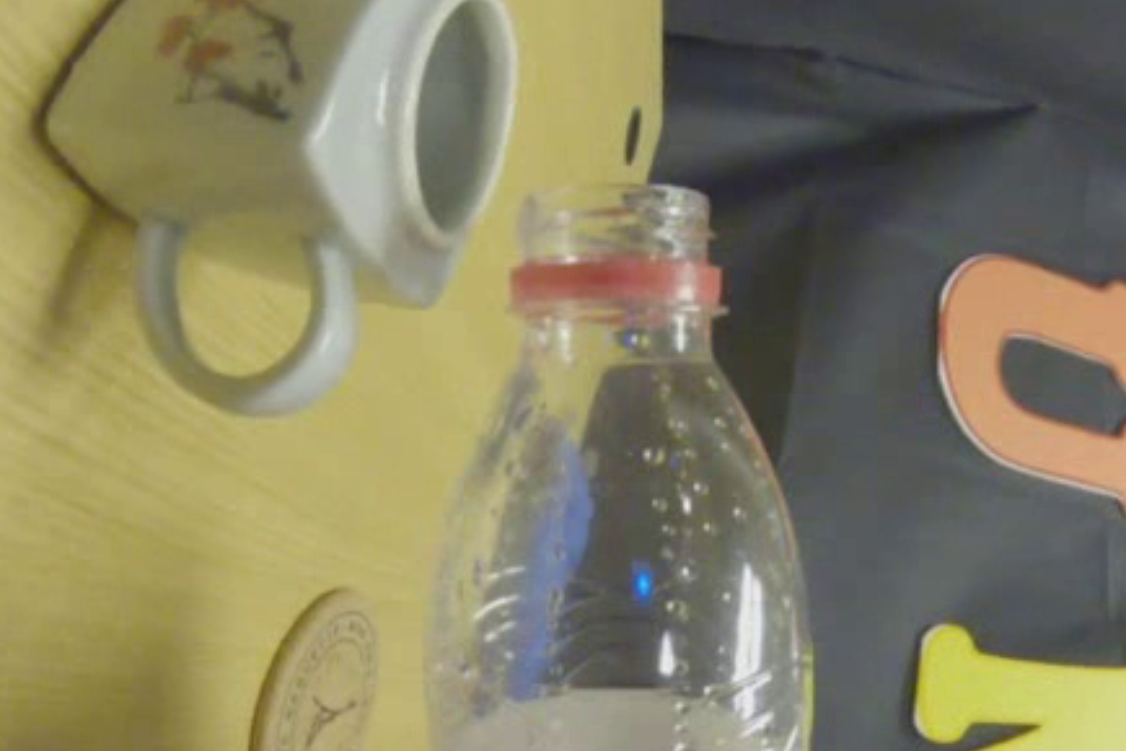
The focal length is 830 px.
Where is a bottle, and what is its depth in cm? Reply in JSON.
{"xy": [612, 656], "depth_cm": 10.0}
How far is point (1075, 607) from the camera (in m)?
0.727
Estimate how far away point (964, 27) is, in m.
0.976
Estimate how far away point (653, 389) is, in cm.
10.7
